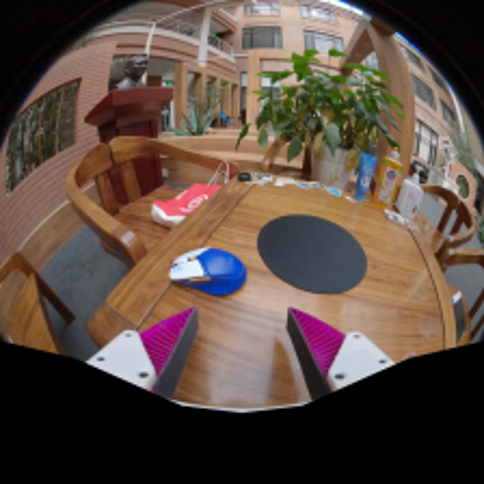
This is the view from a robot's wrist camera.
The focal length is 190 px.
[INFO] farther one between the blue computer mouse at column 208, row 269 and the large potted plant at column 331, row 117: large potted plant
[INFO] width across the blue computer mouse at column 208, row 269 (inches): 2.3
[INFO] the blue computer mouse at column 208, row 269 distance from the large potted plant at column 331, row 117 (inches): 38.1
